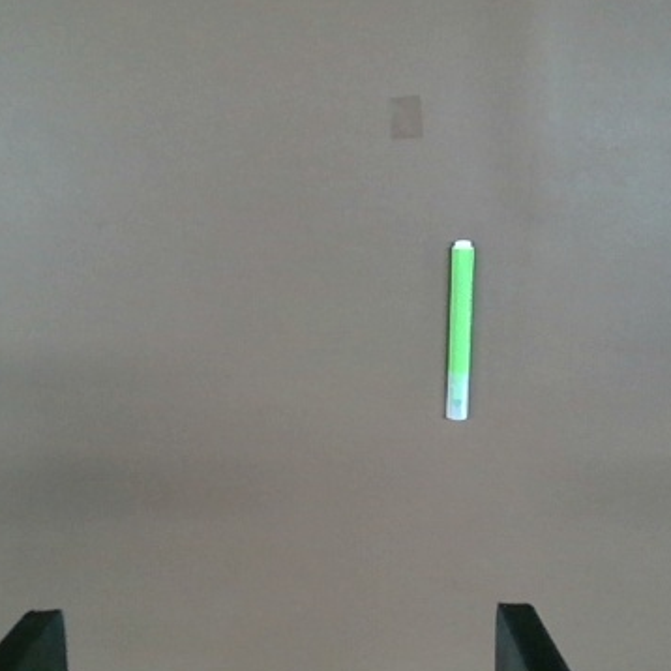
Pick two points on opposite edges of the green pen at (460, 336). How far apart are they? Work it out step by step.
Actual span: about 13.4 cm
Edge pixels: (458, 420), (463, 240)
Apparent span = sqrt((463 - 458)^2 + (420 - 240)^2) = 180 px
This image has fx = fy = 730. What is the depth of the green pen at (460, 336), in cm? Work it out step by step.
Depth = focal length * actual span / apparent span = 730 * 13.4 / 180 = 54.3 cm
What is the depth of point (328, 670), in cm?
57.9
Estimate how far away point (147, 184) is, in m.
0.53
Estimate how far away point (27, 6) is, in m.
0.52
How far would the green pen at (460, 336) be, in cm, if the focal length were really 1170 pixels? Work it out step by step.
Depth = focal length * actual span / apparent span = 1170 * 13.4 / 180 = 87.1 cm
